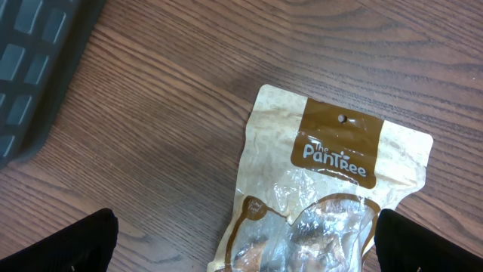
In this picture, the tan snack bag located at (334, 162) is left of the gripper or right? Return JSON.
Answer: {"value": "right"}
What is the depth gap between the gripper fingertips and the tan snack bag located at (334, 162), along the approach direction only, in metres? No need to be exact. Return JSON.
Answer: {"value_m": 0.10}
